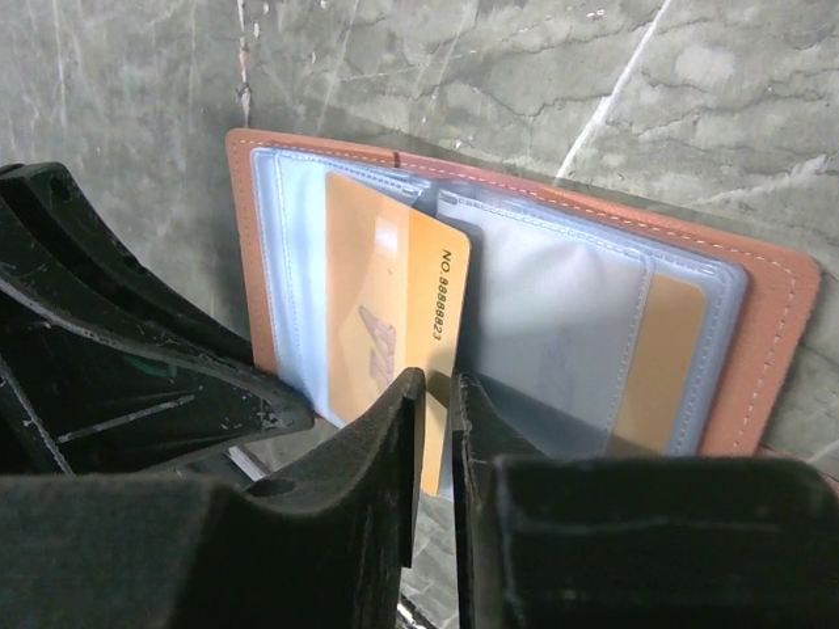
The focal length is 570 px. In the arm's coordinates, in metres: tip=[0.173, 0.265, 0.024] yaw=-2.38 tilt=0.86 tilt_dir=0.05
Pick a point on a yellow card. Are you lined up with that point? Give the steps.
Yellow card: pixel (397, 254)
Spot straight below the gripper: (478, 362)
Error right in the picture ≈ -0.017 m
Error up in the picture ≈ 0.031 m
Picture right, in the arm's axes = (cos(yaw), sin(yaw)) = (cos(-2.38), sin(-2.38)) = (-0.724, -0.690)
Picture up, in the arm's axes = (-sin(yaw), cos(yaw)) = (0.690, -0.724)
Move = error right * picture right + error up * picture up = -0.017 * (-0.724, -0.690) + 0.031 * (0.690, -0.724) = (0.034, -0.011) m
Target = tip + move = (0.173, 0.265) + (0.034, -0.011) = (0.207, 0.254) m
Length of the move = sqrt(0.034^2 + (-0.011)^2) = 0.036 m
Lined up (within 0.02 m)? 0.036 >= 0.02, so no
